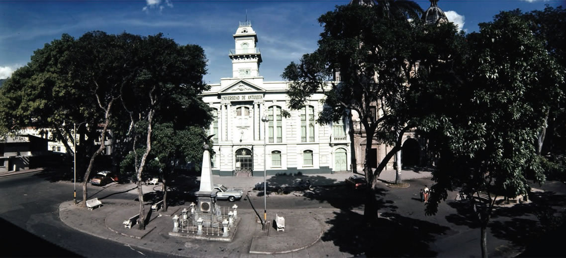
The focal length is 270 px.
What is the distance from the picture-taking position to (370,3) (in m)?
40.0

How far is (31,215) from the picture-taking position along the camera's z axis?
1947 cm

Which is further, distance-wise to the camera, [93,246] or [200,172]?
[200,172]

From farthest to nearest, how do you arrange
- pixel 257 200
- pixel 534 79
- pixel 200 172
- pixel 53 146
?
pixel 53 146, pixel 200 172, pixel 257 200, pixel 534 79

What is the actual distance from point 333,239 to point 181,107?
62.4ft

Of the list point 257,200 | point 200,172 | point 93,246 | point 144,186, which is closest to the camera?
point 93,246

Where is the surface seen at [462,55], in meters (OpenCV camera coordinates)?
(9.35, -3.84, 13.88)

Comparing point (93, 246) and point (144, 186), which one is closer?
point (93, 246)

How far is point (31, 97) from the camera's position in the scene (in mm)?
25297

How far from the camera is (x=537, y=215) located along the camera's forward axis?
16781mm

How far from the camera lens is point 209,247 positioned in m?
15.1

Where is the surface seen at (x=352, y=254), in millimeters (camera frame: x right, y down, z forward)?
(3674, 6603, 14031)

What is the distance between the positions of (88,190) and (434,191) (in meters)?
31.4

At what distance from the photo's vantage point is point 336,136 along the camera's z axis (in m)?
37.6

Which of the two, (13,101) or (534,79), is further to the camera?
(13,101)

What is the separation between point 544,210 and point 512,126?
1402 cm

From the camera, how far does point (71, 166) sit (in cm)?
3638

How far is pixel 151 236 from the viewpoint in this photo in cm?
1641

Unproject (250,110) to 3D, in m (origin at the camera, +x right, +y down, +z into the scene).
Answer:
(-4.46, -2.49, 36.56)

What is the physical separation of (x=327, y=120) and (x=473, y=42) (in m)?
11.1

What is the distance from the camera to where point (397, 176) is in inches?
1191

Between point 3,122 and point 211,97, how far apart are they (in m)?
21.1

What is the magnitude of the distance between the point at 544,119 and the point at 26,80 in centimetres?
3791
